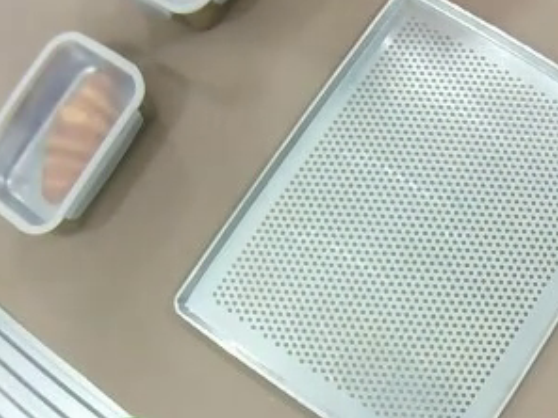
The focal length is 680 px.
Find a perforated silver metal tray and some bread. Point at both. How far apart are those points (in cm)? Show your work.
Perforated silver metal tray: pixel (393, 272), depth ~ 62.7 cm
Bread: pixel (87, 113), depth ~ 63.3 cm
Difference across the image ~ 33.9 cm
Depth difference = 63.3 - 62.7 = 0.6 cm
Total distance = sqrt(difference across the image**2 + depth difference**2) = sqrt(33.9**2 + 0.6**2) = 33.9 cm
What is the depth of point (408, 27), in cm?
67.0
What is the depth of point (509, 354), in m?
0.60
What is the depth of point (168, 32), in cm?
68.8
